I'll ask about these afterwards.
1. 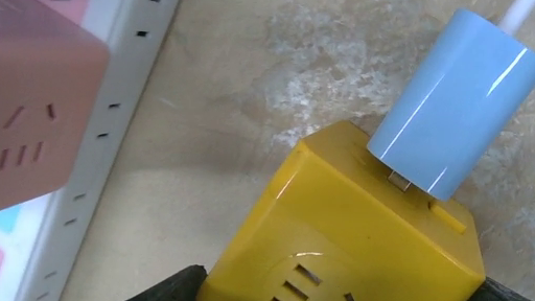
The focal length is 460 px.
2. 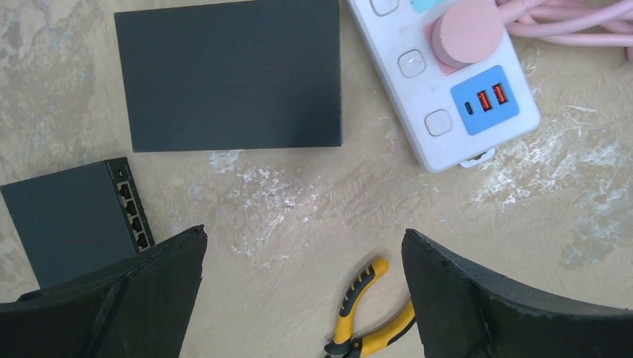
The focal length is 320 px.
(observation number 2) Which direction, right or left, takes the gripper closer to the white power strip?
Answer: right
